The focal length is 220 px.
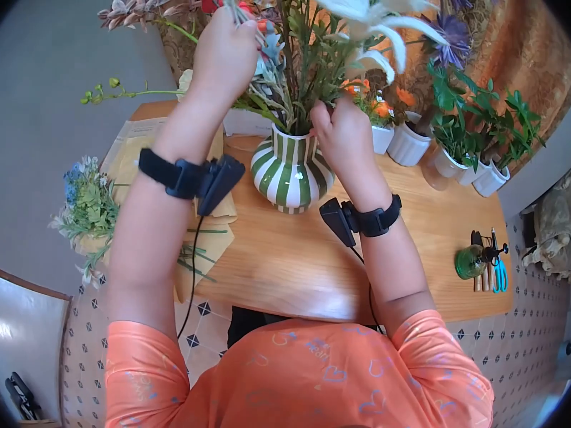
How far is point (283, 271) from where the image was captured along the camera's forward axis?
15.73 inches

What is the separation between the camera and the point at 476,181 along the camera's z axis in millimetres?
486

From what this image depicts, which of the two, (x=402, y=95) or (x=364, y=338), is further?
(x=402, y=95)

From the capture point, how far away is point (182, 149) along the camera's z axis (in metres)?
0.16

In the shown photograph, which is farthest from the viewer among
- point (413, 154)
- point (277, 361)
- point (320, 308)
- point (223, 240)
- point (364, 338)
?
point (413, 154)

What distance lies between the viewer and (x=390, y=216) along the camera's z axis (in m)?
0.24

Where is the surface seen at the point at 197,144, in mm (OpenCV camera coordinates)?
(-75, -59, 169)

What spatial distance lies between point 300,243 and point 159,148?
1.047 feet

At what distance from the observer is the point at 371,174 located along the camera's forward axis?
0.23 m

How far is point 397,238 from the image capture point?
0.25m

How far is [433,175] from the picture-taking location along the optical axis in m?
0.52

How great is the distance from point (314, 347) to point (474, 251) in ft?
1.42

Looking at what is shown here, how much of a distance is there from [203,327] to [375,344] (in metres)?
1.03

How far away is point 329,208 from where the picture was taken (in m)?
0.28

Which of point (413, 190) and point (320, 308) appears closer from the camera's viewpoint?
point (320, 308)

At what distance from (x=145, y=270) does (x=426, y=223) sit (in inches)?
21.49

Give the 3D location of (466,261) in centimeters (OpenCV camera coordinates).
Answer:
(42.7, 11.2, 37.8)

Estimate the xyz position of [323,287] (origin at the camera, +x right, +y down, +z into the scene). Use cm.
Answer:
(7.2, 13.9, 39.4)

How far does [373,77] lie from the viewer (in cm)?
88.0

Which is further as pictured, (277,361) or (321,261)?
(321,261)

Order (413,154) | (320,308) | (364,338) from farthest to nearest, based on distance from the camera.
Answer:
1. (413,154)
2. (320,308)
3. (364,338)

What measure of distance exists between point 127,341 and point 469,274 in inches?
24.11

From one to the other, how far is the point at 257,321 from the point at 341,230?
0.44 metres
